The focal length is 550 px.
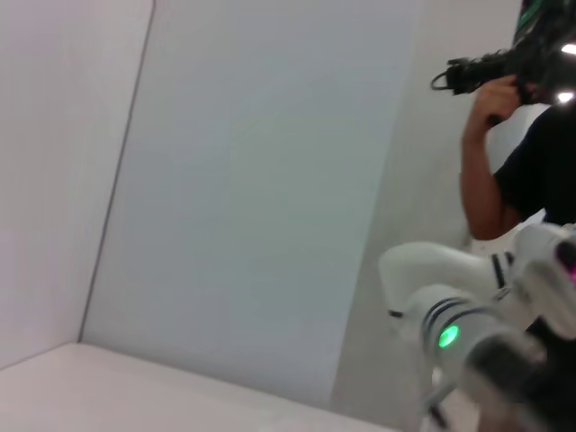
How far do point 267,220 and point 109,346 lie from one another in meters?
0.309

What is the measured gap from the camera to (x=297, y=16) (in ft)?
2.674

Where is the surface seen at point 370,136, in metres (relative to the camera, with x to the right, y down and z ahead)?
(0.131, -0.122, 0.814)

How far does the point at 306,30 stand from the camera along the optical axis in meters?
0.815

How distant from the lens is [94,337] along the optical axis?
0.844 metres

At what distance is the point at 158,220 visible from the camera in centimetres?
83.5

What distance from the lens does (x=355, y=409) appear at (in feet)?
2.787

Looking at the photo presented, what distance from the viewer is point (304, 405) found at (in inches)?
30.96

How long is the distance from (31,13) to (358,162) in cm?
46.5

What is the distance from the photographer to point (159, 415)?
0.638 m

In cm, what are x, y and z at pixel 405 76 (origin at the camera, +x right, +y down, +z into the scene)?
(18.1, -21.0, 81.0)

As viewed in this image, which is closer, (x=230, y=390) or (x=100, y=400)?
(x=100, y=400)

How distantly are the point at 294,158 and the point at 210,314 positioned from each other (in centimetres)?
26.9

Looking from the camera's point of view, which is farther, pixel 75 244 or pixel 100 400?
pixel 75 244

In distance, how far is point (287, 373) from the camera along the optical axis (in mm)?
827

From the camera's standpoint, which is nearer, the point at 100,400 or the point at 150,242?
the point at 100,400

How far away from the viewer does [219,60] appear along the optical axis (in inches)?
32.44

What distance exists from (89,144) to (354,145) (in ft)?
1.223

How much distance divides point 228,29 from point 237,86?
86 mm

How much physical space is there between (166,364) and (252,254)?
0.212 meters

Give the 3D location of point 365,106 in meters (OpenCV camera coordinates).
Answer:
(0.124, -0.166, 0.813)
